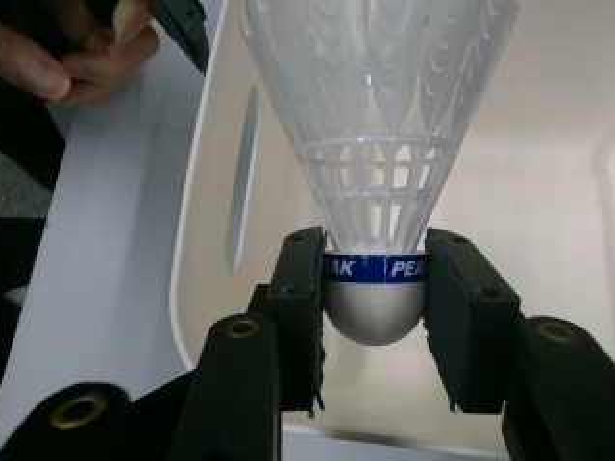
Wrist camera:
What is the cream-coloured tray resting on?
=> It is resting on a plain, pale grey tabletop.
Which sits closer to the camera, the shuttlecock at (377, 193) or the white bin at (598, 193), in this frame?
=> the shuttlecock
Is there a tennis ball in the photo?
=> No, there is no tennis ball in view.
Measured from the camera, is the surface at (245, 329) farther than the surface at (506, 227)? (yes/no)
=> no
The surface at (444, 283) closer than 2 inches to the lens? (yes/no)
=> no
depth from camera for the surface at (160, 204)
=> ~11.3 inches
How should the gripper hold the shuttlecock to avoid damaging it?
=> Grip it by its firm rounded base and avoid squeezing the thin, flexible skirt.
